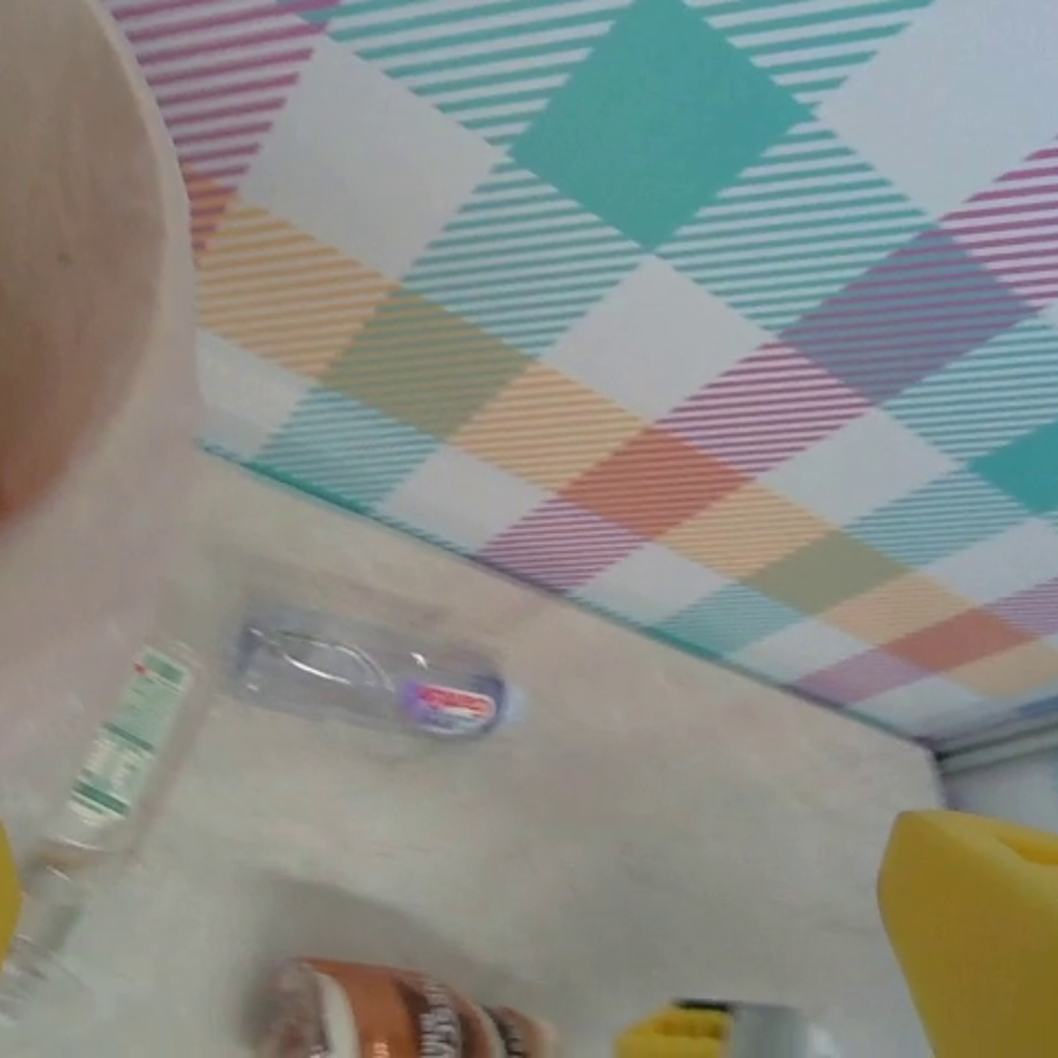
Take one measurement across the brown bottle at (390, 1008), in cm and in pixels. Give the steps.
Actual size ≈ 11.6 cm
Edges: (270, 1008), (510, 1008)
Size in the image = 510 − 270 = 240 px
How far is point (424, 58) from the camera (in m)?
0.335
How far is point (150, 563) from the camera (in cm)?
17.1
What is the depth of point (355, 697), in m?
0.506
